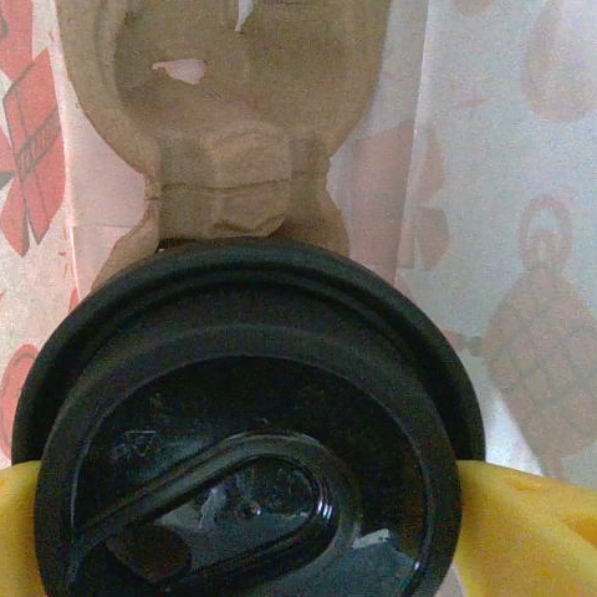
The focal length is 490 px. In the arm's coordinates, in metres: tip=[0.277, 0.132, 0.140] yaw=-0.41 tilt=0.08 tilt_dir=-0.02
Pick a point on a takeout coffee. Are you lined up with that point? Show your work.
Takeout coffee: at (250, 423)
Spot straight below the gripper: (252, 484)
Offset right in the picture ≈ -0.001 m
Offset up in the picture ≈ 0.019 m
Picture right, in the arm's axes = (cos(yaw), sin(yaw)) = (cos(-0.41), sin(-0.41)) = (0.917, -0.399)
Picture up, in the arm's axes = (-sin(yaw), cos(yaw)) = (0.399, 0.917)
Move = offset right × picture right + offset up × picture up = -0.001 × (0.917, -0.399) + 0.019 × (0.399, 0.917) = (0.007, 0.018) m
Target = tip + move = (0.277, 0.132) + (0.007, 0.018) = (0.284, 0.150) m
Distance to move = √(0.007² + 0.018²) = 0.019 m
Lined up (within 0.02 m)? 0.019 < 0.02, so yes
